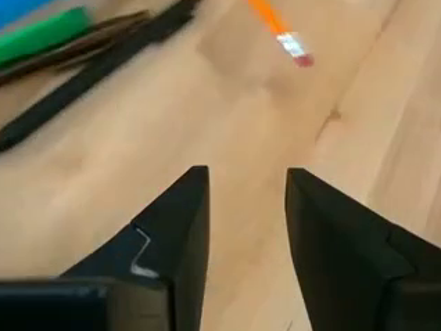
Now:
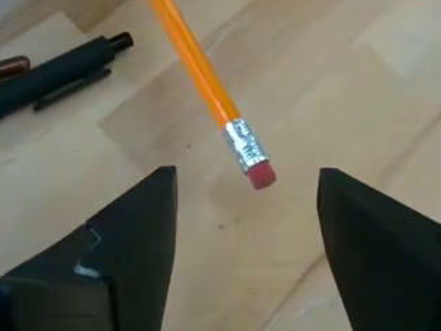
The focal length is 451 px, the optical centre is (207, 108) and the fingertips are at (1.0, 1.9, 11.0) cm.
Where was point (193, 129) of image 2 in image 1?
[254, 43]
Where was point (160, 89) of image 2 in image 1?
[228, 20]
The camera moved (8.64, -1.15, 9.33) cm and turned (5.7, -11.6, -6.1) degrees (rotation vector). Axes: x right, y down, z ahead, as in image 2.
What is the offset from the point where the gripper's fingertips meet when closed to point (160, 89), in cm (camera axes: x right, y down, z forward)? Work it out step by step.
Same point in image 1: (228, 20)
Lens distortion: small
With the camera's turn undone = (228, 20) rotated by (-5.7, 11.6, 6.1) degrees = (328, 72)
Disparity in x = 328 - 160 = 168 px
Pixels from centre = 328 - 207 = 121 px
Depth = (focal length * move right - pixels from centre * move ahead) / disparity = (451 * 8.64 - 121 * 9.33) / 168 = (3896.64 - 1128.93) / 168 = 2767.71 / 168 = 16.5 cm
Right of the camera = (x - centre x) * depth / focal length = (160 - 207) * 16.5 / 451 = -1.7 cm
Down from the camera = (y - centre y) * depth / focal length = (89 - 108) * 16.5 / 451 = -0.7 cm
Offset = (right, down, depth) - fingertips = (-1.7, -0.7, 16.5) - (1.0, 1.9, 11.0) = (-2.7, -2.6, 5.5) cm
Between the fingers? no
